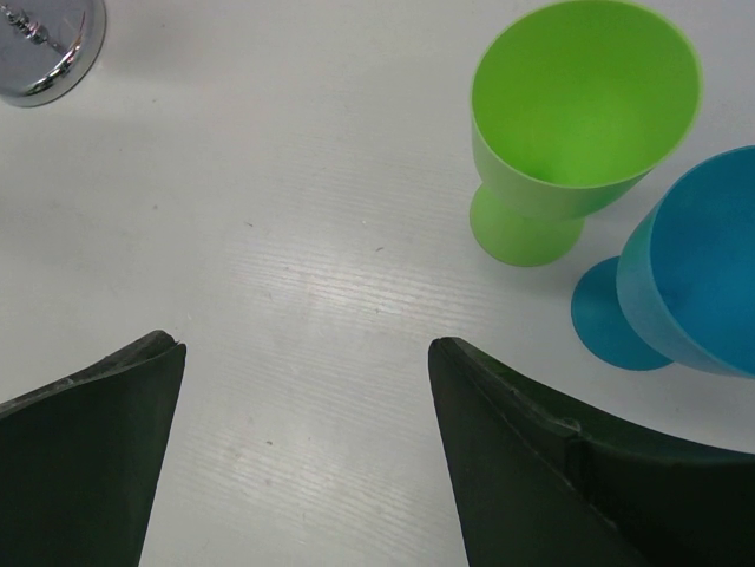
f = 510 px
<question>Which do the jaws come closer to, the blue cup at (700, 301) or the green cup at (589, 73)? Reply in plain English.</question>
<answer>The hand is nearer to either the blue cup at (700, 301) or the green cup at (589, 73), and that one is the green cup.</answer>
